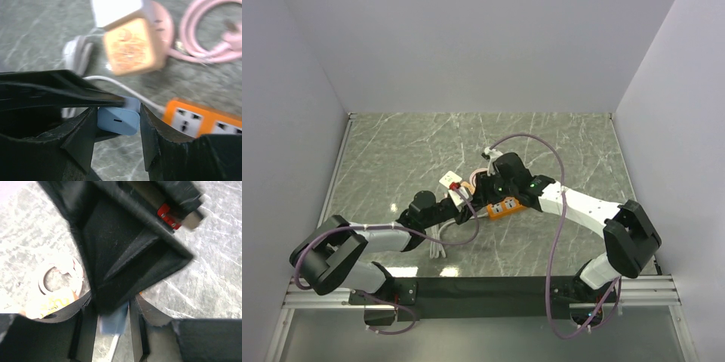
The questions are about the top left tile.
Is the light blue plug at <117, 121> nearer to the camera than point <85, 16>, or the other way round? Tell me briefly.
The light blue plug at <117, 121>.

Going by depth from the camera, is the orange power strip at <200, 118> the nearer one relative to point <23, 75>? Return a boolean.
False

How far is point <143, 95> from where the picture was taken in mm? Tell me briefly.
Depth: 257 millimeters.

